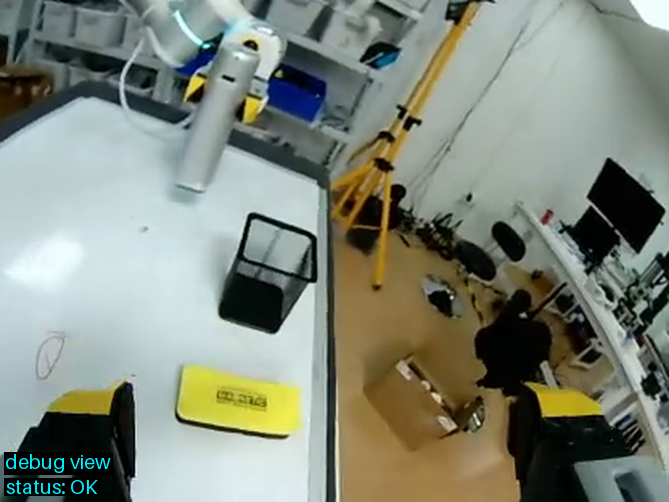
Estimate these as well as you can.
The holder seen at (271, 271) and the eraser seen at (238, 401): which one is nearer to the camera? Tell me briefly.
The eraser is closer.
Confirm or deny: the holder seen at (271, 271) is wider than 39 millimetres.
yes
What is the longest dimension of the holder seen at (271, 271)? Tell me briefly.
It's about 121 millimetres long.
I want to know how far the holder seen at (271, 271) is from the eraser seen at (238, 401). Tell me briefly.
It's about 121 millimetres.
